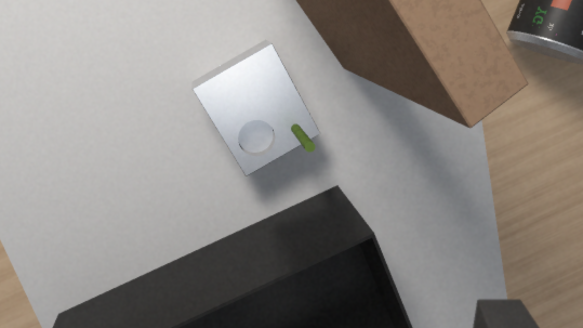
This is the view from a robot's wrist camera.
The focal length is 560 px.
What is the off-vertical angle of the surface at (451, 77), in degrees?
90
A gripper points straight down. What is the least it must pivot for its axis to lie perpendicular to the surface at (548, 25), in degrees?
44
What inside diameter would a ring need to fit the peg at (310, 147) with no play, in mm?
7
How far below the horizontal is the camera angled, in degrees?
71
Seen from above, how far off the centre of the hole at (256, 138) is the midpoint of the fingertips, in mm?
48
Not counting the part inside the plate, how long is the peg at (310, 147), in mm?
53
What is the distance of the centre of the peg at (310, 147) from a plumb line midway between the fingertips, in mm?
69
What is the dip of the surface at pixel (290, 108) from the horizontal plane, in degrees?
0
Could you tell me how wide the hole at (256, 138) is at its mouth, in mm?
26
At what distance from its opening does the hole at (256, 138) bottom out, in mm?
10
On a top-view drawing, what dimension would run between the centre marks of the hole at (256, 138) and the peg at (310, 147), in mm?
28
